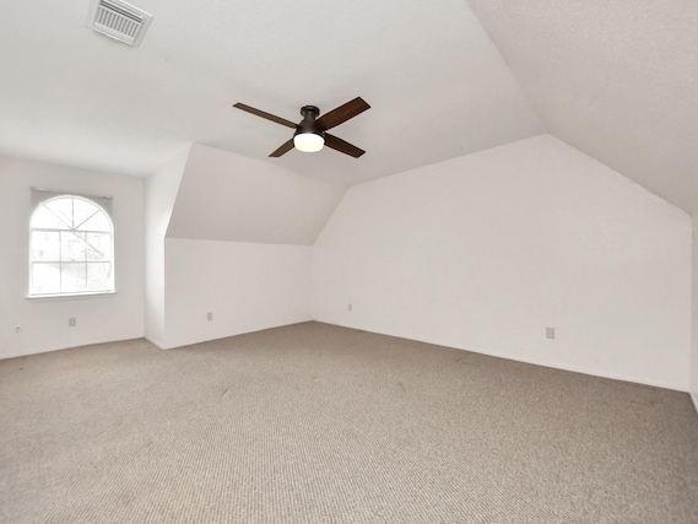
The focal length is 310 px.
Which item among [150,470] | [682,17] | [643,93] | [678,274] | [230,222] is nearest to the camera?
[682,17]

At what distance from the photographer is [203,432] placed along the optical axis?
81.2 inches

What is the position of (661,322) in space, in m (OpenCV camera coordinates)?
(2.82, 0.54, 2.75)

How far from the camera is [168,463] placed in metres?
1.75

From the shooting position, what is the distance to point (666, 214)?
107 inches

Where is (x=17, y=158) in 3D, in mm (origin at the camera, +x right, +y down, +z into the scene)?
(-3887, -1211, 3698)

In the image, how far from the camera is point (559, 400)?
2.49 meters

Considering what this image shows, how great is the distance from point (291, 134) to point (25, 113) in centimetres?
219

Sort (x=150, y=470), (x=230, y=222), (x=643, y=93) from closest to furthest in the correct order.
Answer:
(x=643, y=93) → (x=150, y=470) → (x=230, y=222)

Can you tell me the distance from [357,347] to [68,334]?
3730 millimetres

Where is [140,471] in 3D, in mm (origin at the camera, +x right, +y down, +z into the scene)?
(-1115, 1123, 1677)

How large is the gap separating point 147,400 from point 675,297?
459 centimetres

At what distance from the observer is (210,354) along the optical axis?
3.76 m

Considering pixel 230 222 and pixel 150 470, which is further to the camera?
pixel 230 222

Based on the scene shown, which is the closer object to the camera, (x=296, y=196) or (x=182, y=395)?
(x=182, y=395)

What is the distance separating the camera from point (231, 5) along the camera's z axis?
1.57 meters

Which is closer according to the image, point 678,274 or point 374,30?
point 374,30

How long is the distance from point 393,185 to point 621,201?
265cm

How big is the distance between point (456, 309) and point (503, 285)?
66 centimetres

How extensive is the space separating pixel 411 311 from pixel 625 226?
253cm

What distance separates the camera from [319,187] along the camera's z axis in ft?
15.8

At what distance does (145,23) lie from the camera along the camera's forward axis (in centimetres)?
169

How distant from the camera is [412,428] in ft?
6.89
